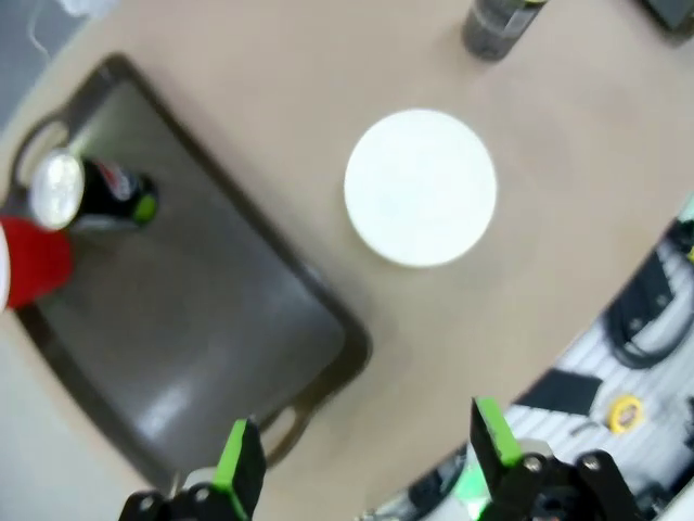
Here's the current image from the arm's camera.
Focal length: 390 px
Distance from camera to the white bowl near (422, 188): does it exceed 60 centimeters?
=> no
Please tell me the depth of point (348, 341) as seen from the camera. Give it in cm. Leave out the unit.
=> 33.5
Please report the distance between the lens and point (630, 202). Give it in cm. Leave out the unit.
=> 32.2
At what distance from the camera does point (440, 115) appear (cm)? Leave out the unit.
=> 27.5
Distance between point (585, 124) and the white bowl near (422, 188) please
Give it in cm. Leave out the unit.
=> 20.0
